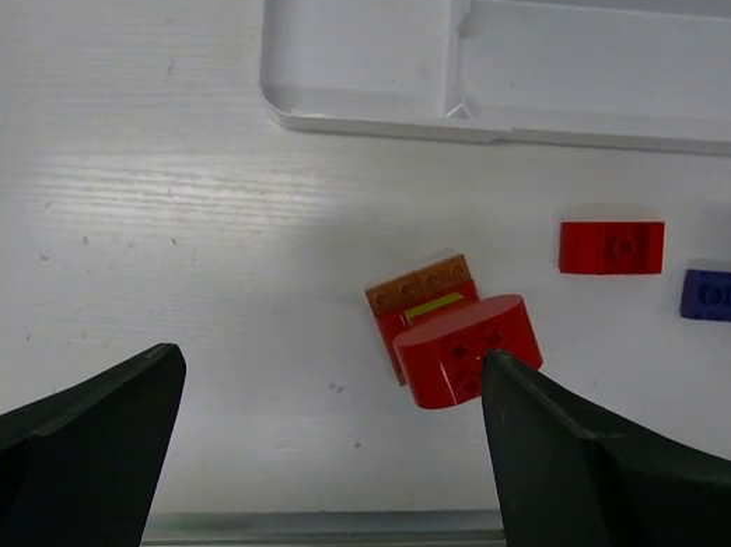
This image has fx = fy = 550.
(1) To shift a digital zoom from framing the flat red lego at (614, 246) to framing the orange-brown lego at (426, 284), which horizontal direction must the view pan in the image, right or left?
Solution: left
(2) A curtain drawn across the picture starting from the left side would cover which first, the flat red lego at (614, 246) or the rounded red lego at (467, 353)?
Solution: the rounded red lego
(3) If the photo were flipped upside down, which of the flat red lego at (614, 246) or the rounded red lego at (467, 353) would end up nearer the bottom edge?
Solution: the flat red lego
